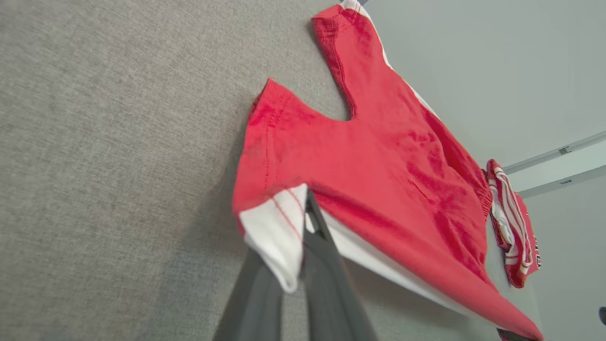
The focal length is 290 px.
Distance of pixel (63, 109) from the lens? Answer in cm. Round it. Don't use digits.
twelve centimetres
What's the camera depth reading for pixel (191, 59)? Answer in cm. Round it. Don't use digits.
seventeen centimetres
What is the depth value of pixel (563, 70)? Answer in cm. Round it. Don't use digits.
eighty centimetres
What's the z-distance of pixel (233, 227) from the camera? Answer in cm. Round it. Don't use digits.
sixteen centimetres
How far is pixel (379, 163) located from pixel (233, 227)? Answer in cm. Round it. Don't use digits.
sixteen centimetres
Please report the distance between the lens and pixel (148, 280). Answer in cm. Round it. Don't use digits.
thirteen centimetres
